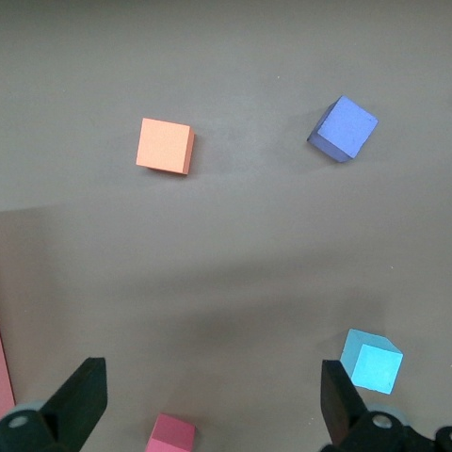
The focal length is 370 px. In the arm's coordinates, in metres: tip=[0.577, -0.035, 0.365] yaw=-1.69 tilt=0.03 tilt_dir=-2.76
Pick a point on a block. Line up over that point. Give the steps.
Block: at (345, 126)
Spot straight below the gripper: (227, 243)
Offset right in the image ≈ 0.153 m
Offset up in the image ≈ 0.155 m
Image right, in the arm's axes = (cos(yaw), sin(yaw)) = (cos(-1.69), sin(-1.69)) = (-0.119, -0.993)
Image up, in the arm's axes = (-sin(yaw), cos(yaw)) = (0.993, -0.119)
Move = offset right * image right + offset up * image up = 0.153 * (-0.119, -0.993) + 0.155 * (0.993, -0.119) = (0.136, -0.170) m
Goal = tip + move = (0.577, -0.035) + (0.136, -0.170) = (0.713, -0.205) m
Length of the move = sqrt(0.136^2 + (-0.170)^2) = 0.218 m
Lined up already (within 0.02 m)? 0.218 >= 0.02, so no
